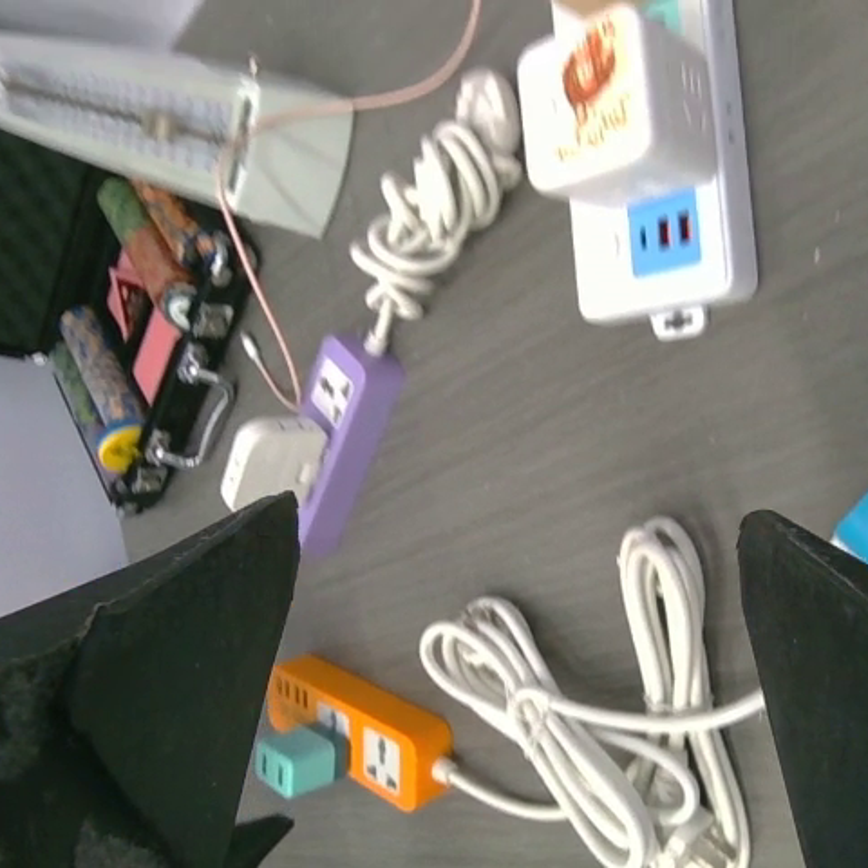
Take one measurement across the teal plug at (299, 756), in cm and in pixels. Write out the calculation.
True size ≈ 3.8 cm
Endpoints: (292, 731), (309, 791)
Size in the image = √((309 - 292)² + (791 - 731)²) = 62 px
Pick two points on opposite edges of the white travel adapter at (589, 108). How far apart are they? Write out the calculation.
True size ≈ 7.3 cm
Endpoints: (524, 116), (709, 94)
Size in the image = √((709 - 524)² + (116 - 94)²) = 186 px
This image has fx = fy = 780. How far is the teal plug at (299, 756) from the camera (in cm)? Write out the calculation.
Depth = focal length · true size / size in the image = 780 · 3.8 / 62 = 47.8 cm
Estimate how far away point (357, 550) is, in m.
0.537
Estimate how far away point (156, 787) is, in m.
0.095
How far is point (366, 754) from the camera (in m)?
0.495
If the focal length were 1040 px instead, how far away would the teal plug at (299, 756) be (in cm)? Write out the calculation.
Depth = focal length · true size / size in the image = 1040 · 3.8 / 62 = 63.7 cm
